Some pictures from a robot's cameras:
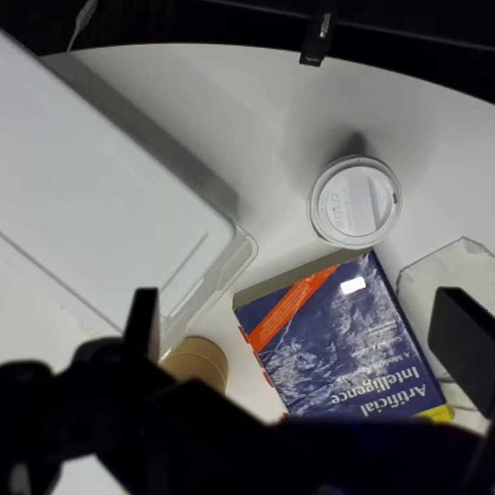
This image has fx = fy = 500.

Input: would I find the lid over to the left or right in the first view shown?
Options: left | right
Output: left
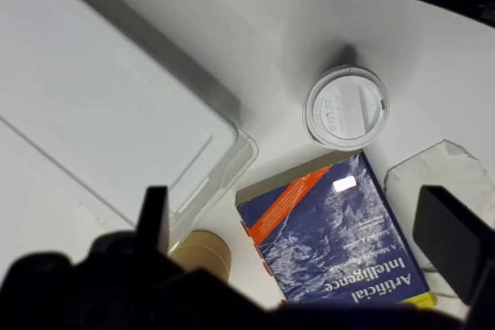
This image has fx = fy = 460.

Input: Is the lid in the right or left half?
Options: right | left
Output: left
